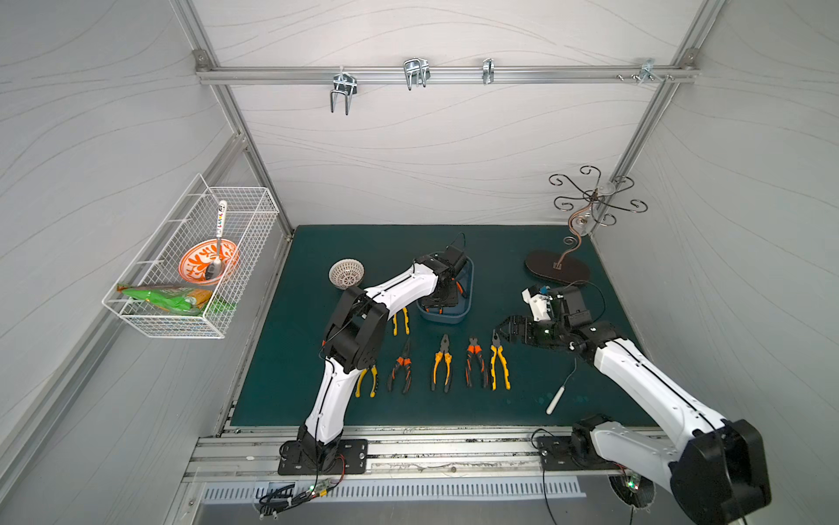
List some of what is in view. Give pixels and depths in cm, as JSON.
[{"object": "small yellow black pliers", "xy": [496, 348], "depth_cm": 91.4}, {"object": "orange black cutter pliers", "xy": [474, 349], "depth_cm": 91.3}, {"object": "orange yellow combination pliers", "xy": [444, 351], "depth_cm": 90.8}, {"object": "orange black long nose pliers", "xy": [401, 362], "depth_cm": 88.9}, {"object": "white round strainer", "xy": [347, 274], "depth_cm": 108.2}, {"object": "white handled small tool", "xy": [561, 390], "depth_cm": 84.0}]
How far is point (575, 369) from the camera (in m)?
0.87
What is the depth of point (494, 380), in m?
0.86
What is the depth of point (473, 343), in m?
0.93
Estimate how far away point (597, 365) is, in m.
0.58
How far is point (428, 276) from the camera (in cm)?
69.7
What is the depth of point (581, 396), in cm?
83.8
